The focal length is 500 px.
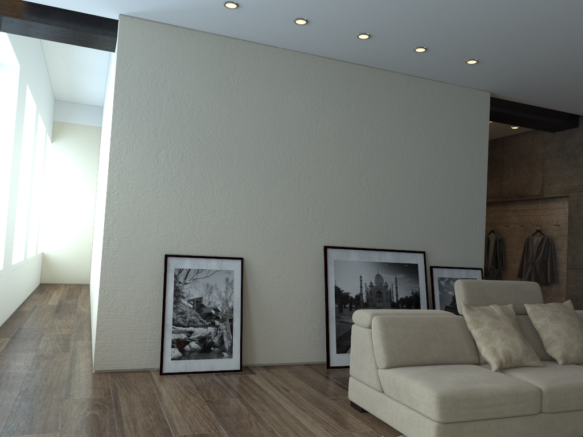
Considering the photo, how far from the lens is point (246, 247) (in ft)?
15.2

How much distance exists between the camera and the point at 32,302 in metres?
7.82

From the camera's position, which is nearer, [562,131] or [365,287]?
[365,287]

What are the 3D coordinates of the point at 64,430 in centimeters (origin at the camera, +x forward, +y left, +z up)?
(289, 130, -121)

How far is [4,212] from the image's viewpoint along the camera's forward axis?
5717 mm

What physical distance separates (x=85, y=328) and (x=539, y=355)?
487cm

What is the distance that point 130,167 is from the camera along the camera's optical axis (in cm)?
427

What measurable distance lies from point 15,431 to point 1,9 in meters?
3.35

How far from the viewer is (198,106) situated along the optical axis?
14.8ft

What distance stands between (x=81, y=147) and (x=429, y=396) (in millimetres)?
10183

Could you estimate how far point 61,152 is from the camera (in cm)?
1090

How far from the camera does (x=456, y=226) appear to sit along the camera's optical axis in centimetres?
554

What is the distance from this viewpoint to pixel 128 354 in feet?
13.9

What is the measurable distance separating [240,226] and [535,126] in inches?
178

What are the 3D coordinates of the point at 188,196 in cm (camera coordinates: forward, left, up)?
(445, 91, 19)

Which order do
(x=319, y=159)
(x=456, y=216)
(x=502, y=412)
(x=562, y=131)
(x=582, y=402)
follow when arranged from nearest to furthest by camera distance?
(x=502, y=412)
(x=582, y=402)
(x=319, y=159)
(x=456, y=216)
(x=562, y=131)

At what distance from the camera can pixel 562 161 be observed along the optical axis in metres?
6.89

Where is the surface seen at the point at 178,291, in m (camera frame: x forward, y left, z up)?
(4.33, 0.97, -0.63)

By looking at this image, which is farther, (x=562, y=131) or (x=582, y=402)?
(x=562, y=131)

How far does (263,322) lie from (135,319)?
3.76 feet

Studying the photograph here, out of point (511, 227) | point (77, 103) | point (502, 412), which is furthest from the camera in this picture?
point (77, 103)

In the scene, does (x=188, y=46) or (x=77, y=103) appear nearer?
(x=188, y=46)

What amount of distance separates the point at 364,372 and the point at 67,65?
7625 millimetres
